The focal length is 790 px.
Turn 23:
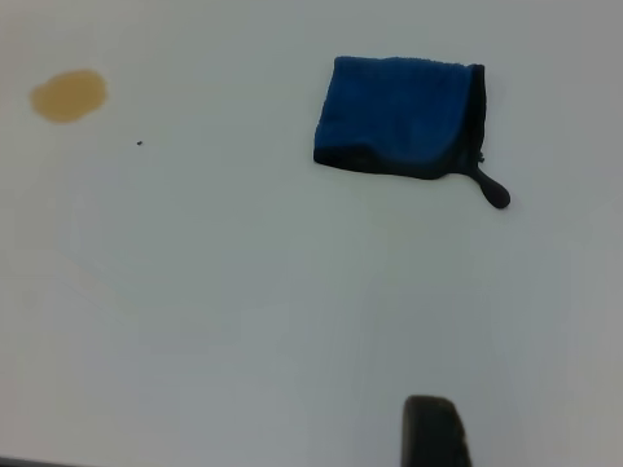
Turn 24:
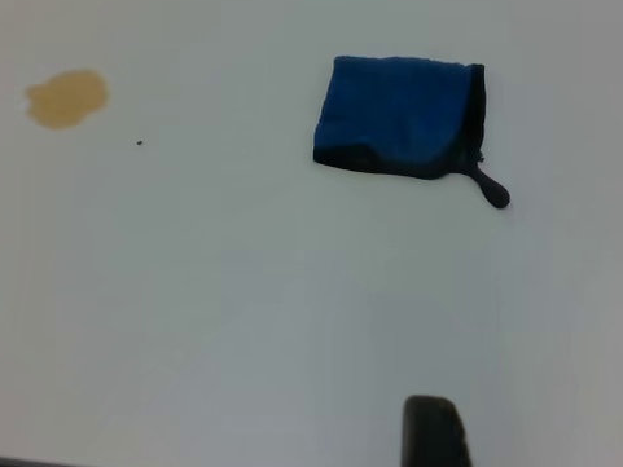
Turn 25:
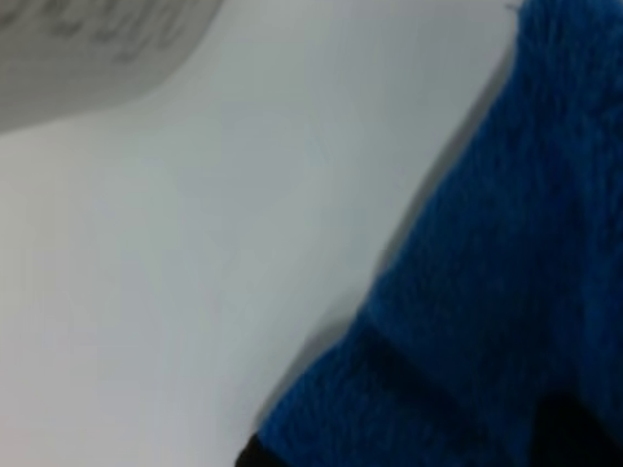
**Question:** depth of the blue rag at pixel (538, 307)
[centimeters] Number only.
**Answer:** 12.5

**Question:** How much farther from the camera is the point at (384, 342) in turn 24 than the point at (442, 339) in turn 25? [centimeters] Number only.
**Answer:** 38.2

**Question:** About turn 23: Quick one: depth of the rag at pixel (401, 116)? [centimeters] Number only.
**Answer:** 59.7

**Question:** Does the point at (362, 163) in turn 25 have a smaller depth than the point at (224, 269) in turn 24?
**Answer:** yes

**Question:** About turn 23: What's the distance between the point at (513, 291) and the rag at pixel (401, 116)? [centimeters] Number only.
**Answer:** 15.8

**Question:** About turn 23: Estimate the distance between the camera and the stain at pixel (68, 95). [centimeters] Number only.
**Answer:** 62.1

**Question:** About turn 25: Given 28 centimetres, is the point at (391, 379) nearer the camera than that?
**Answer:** yes

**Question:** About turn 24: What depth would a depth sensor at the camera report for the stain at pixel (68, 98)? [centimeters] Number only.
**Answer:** 61.8

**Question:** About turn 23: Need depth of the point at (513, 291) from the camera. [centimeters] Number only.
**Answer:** 53.2

